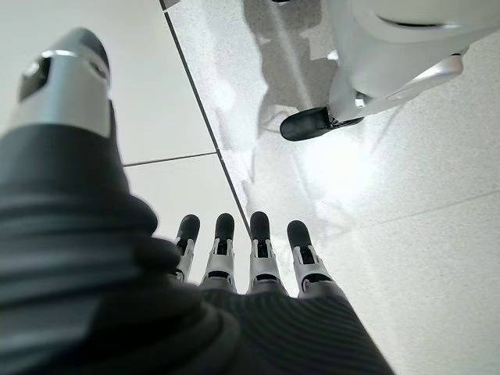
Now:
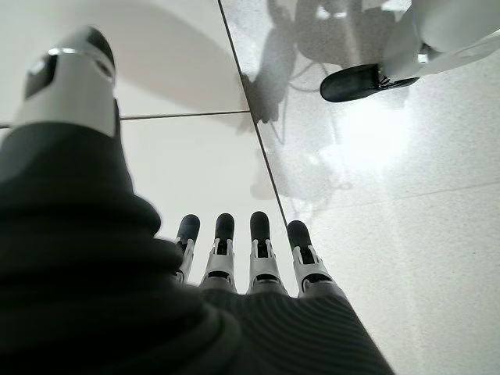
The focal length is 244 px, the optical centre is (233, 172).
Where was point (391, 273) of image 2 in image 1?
[370, 304]
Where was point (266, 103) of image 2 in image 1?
[233, 144]
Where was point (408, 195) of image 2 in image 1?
[373, 223]
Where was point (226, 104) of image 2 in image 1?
[191, 148]
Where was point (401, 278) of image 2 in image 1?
[380, 308]
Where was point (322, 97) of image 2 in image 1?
[282, 136]
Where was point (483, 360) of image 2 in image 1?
out of view
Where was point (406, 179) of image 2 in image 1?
[368, 208]
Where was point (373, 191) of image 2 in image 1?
[340, 221]
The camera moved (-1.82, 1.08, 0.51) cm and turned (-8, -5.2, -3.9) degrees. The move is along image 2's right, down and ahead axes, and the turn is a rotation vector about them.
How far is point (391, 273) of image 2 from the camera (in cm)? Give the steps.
Match in image 1: (370, 304)
Lens distortion: too large to triangulate
Depth by eye ≈ 59.2 cm
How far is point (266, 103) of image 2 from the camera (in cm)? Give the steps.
Match in image 1: (233, 144)
Lens distortion: small
With the camera's turn undone = (233, 144) rotated by (8, 5.2, 3.9) degrees = (259, 109)
Parallax in x = 259 - 266 = -7 px, too small to triangulate
Depth by eye ≈ 59.5 cm
